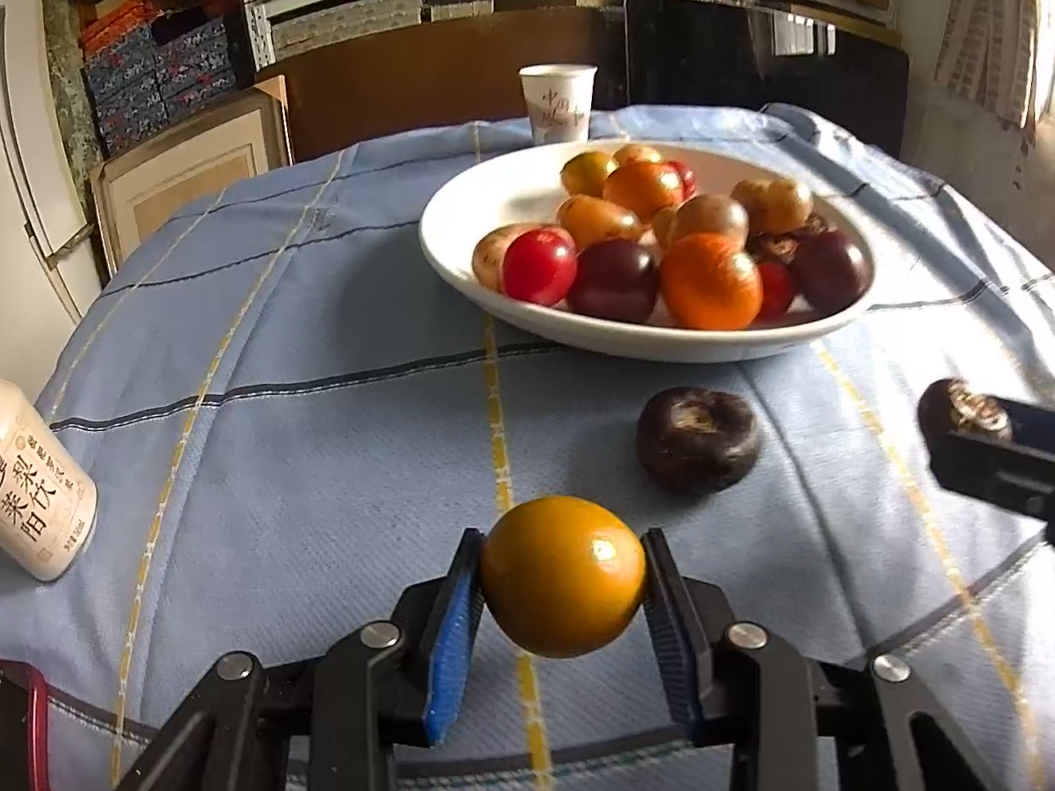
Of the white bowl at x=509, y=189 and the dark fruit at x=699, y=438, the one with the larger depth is the white bowl.
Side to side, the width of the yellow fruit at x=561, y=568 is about 1.4 inches.
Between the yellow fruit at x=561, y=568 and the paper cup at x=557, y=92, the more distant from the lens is the paper cup.
